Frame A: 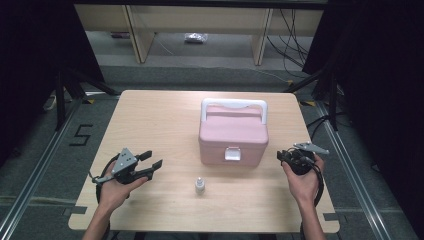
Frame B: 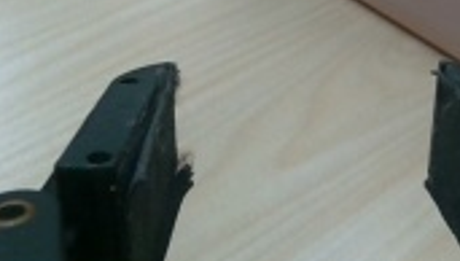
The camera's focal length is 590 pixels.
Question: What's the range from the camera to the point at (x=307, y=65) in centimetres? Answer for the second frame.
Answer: 25.0

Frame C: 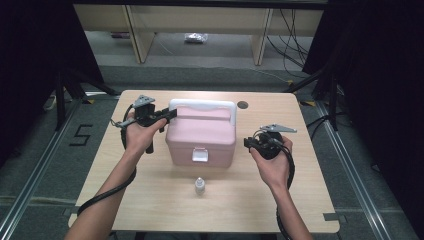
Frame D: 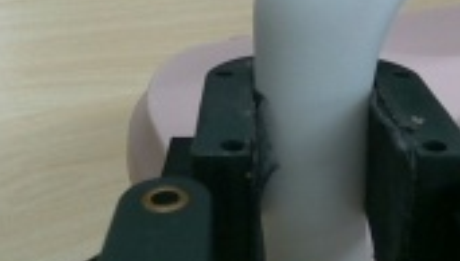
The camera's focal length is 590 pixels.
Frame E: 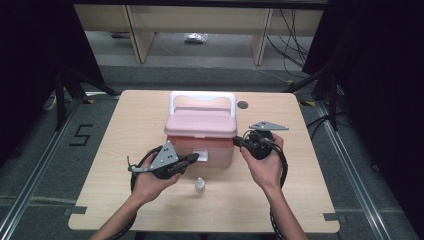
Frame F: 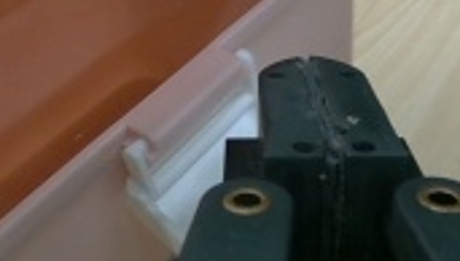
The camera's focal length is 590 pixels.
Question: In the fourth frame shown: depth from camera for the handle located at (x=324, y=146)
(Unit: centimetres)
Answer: 9.5

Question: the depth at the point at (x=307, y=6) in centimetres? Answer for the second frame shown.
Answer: 28.6

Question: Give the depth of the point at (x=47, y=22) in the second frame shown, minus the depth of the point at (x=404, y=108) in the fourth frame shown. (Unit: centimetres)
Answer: 19.7

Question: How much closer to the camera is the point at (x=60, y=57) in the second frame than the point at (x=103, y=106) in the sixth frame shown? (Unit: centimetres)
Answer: 6.5

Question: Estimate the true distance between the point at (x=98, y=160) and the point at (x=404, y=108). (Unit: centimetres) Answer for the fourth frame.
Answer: 24.3

